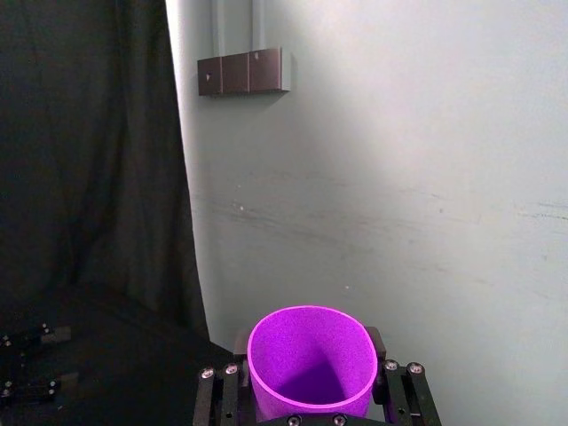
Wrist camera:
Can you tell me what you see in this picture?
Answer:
A bright purple cup is held in my black gripper in front of a pale wall, with a dark curtain to the left and a brown fixture mounted on the wall.
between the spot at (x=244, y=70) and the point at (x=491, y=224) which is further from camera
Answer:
spot at (x=244, y=70)
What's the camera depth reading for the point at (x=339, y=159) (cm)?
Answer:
74.7
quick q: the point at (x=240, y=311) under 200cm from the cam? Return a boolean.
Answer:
true
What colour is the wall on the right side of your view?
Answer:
Light grey
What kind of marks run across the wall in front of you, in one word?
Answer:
Scuffs
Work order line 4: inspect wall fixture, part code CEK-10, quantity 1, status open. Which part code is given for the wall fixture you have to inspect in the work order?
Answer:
The part code for the wall fixture is CEK-10.
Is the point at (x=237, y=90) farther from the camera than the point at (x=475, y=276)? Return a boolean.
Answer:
true
